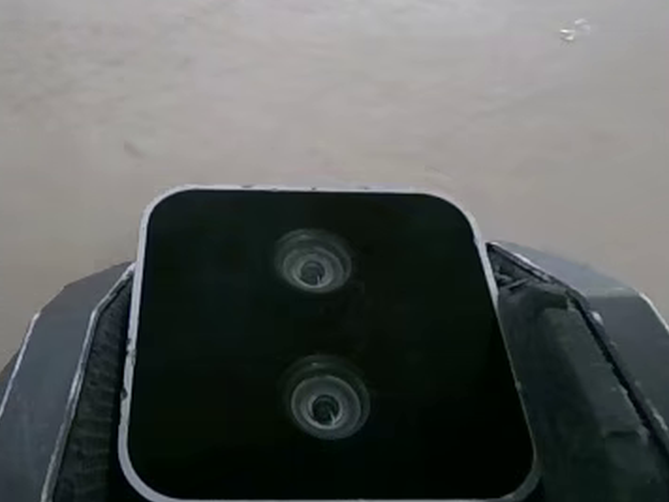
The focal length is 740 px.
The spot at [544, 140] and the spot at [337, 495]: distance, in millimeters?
roughly 104 millimeters
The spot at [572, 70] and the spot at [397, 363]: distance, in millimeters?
roughly 122 millimeters
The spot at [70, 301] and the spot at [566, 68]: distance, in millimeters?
roughly 140 millimeters
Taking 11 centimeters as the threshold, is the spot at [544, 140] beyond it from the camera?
Yes.
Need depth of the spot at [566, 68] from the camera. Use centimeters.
Maybe 18.2 centimeters.
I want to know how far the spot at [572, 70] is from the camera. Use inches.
Somewhere near 7.2 inches.
